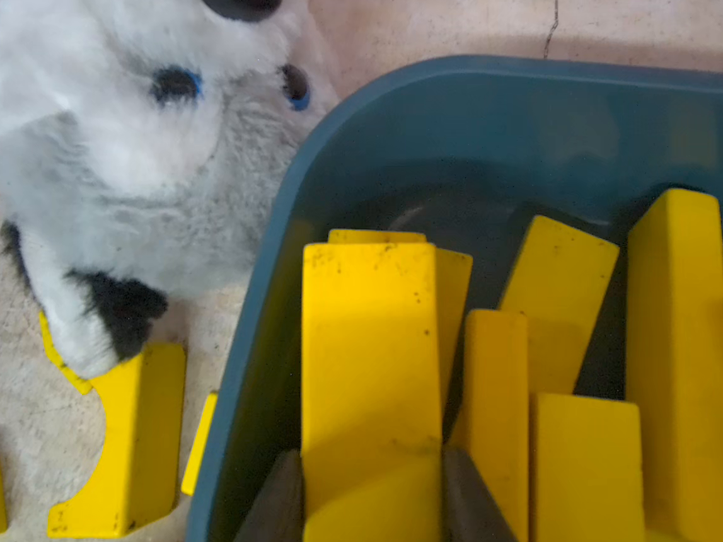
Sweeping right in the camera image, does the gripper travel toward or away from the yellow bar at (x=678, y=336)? Toward
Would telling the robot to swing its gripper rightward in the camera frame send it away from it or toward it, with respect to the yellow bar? Toward it
